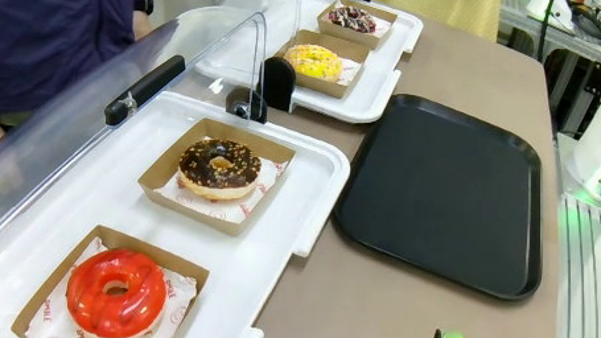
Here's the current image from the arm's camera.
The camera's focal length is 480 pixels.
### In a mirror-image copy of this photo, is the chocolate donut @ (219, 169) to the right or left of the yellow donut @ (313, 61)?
right

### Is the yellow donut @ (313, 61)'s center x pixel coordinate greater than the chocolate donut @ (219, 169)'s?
yes

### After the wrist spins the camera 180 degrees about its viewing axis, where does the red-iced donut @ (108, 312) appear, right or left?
right

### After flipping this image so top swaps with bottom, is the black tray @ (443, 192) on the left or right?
right

